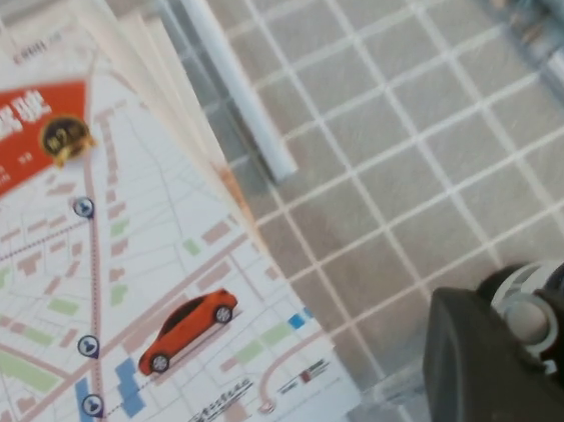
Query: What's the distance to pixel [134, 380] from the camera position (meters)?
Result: 0.303 meters
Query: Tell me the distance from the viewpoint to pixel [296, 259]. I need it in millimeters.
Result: 356 millimeters
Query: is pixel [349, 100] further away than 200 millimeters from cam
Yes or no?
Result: Yes
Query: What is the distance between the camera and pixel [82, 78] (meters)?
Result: 0.331 meters
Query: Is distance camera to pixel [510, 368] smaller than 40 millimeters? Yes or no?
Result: No
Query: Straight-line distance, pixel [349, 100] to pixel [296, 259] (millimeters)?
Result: 106 millimeters
